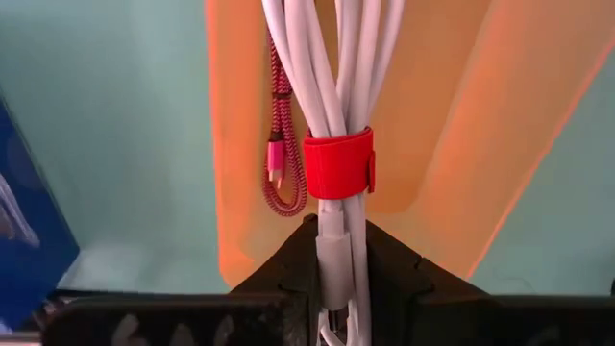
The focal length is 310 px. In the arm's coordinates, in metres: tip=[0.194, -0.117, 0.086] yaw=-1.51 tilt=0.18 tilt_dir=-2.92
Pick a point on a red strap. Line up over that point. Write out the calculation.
Red strap: at (340, 157)
Where the gripper would land: (339, 229)
Error right in the image: about -0.003 m
Error up in the image: about 0.037 m
Image right, in the arm's axes = (cos(yaw), sin(yaw)) = (cos(-1.51), sin(-1.51)) = (0.061, -0.998)
Image up, in the arm's axes = (-sin(yaw), cos(yaw)) = (0.998, 0.061)
Move = error right * image right + error up * image up = -0.003 * (0.061, -0.998) + 0.037 * (0.998, 0.061) = (0.037, 0.005) m
New position = tip + move = (0.194, -0.117) + (0.037, 0.005) = (0.231, -0.112) m
Length of the move = sqrt(0.037^2 + 0.005^2) = 0.037 m
Lined up to begin with (within 0.02 m)? 0.037 >= 0.02, so no
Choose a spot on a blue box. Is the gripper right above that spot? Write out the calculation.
Blue box: at (39, 250)
Where the gripper would land: (339, 229)
Error right in the image: about -0.211 m
Error up in the image: about -0.089 m
Image right, in the arm's axes = (cos(yaw), sin(yaw)) = (cos(-1.51), sin(-1.51)) = (0.061, -0.998)
Image up, in the arm's axes = (-sin(yaw), cos(yaw)) = (0.998, 0.061)
Move = error right * image right + error up * image up = -0.211 * (0.061, -0.998) + (-0.089) * (0.998, 0.061) = (-0.102, 0.205) m
New position = tip + move = (0.194, -0.117) + (-0.102, 0.205) = (0.092, 0.088) m
Length of the move = sqrt((-0.102)^2 + 0.205^2) = 0.229 m
Lined up (within 0.02 m)? 0.229 >= 0.02, so no
